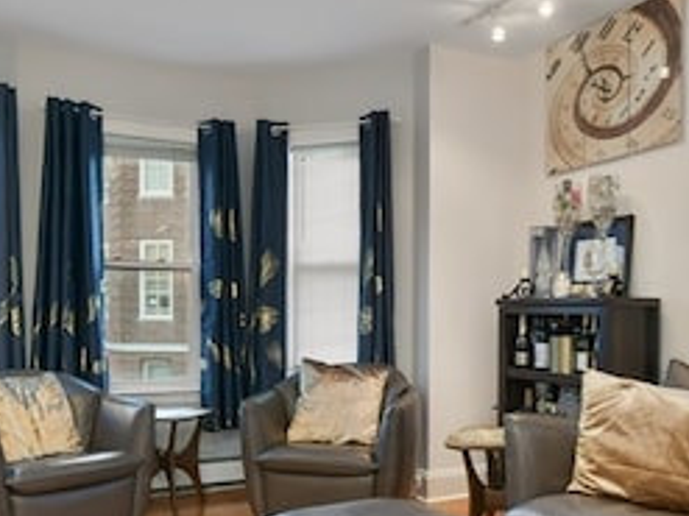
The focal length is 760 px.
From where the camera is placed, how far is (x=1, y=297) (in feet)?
13.4

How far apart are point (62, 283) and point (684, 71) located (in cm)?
340

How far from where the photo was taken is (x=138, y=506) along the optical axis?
11.7 ft

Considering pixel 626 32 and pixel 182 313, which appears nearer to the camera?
pixel 626 32

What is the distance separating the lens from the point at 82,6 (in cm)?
397

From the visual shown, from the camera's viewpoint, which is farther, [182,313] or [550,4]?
[182,313]

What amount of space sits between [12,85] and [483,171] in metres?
2.72

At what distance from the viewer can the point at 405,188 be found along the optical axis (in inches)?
182

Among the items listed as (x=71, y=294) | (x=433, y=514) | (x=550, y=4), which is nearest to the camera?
(x=433, y=514)

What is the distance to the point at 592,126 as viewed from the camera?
408 cm

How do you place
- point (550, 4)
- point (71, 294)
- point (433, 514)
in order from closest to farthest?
point (433, 514) < point (550, 4) < point (71, 294)

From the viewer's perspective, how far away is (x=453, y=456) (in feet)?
14.2

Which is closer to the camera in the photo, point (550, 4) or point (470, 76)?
point (550, 4)

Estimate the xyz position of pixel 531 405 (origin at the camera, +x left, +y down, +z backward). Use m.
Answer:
(-1.04, 0.82, -4.10)

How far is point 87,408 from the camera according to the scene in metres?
3.89

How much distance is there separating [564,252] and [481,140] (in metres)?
0.87

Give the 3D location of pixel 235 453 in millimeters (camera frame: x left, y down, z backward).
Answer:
(671, 1232, -4715)

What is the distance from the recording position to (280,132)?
15.8ft

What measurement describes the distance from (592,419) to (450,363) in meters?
1.70

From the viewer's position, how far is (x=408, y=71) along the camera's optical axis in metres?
4.66

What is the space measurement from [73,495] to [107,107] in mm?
2385

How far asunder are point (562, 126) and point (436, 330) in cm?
135

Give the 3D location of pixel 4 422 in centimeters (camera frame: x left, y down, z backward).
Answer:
(155, 77, -352)
